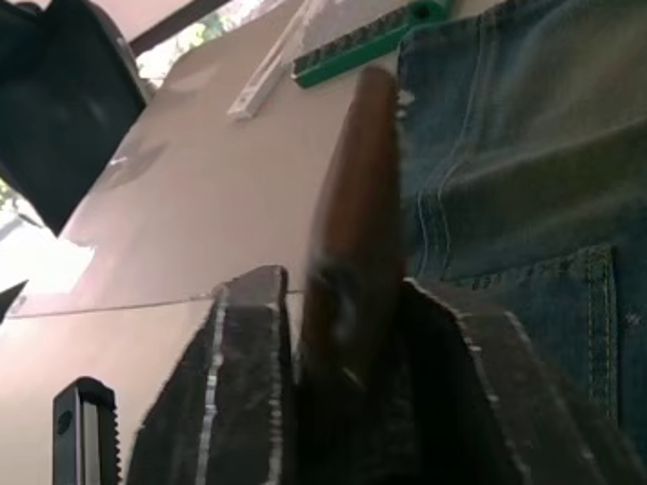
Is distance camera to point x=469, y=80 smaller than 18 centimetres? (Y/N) N
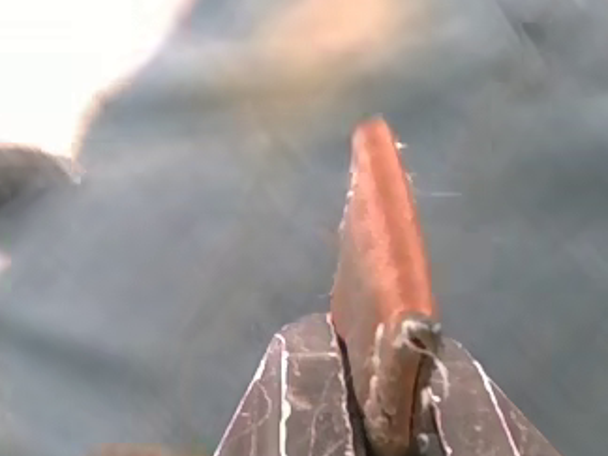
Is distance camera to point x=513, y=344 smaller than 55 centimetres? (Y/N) Y
